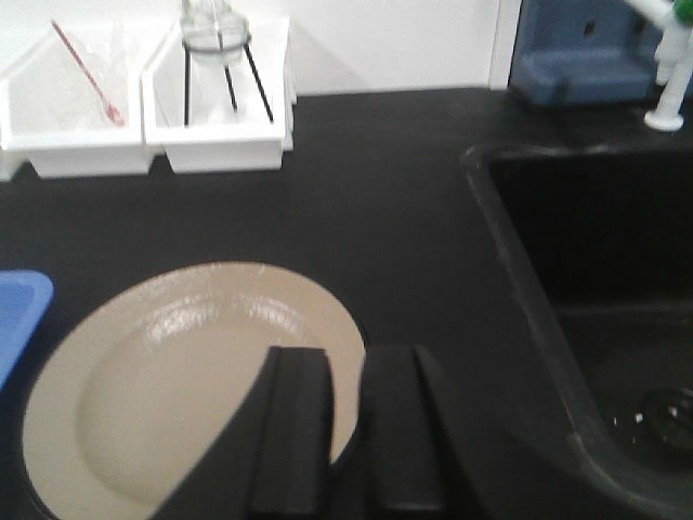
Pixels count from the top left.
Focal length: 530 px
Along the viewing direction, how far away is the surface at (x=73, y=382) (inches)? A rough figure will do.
14
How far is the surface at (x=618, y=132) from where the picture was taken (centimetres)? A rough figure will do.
66
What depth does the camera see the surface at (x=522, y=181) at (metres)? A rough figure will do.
0.64
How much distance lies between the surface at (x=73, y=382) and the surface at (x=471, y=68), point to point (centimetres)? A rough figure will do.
65
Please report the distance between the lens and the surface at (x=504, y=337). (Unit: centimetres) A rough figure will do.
43
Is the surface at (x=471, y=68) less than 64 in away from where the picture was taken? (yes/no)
yes
